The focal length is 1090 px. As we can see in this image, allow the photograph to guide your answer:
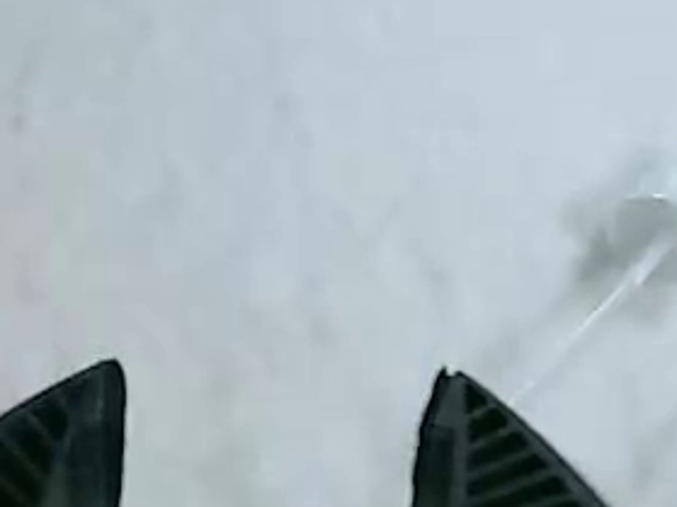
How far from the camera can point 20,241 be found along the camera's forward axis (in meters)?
0.26

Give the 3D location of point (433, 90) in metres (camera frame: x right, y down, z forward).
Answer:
(0.027, -0.047, 0.324)

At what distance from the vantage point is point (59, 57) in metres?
0.30

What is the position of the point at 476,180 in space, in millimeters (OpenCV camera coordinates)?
(37, -20, 304)

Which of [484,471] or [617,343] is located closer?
[484,471]

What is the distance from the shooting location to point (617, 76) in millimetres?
345

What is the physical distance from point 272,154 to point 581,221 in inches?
3.30

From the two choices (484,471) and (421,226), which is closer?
(484,471)

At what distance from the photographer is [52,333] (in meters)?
0.24

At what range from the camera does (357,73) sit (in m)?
0.32

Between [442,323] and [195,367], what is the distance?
63mm

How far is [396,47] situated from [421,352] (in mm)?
110

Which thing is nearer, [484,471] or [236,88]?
[484,471]

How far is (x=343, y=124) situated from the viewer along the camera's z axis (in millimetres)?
307

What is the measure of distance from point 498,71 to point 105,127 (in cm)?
12.1

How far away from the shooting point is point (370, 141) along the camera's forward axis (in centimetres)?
30.5

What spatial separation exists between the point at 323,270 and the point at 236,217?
1.03 inches

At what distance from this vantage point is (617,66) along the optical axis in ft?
1.15

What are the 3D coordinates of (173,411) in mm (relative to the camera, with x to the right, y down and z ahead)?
(-36, 35, 240)

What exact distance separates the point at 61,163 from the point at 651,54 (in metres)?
0.19

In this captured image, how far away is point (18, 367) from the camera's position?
0.24m
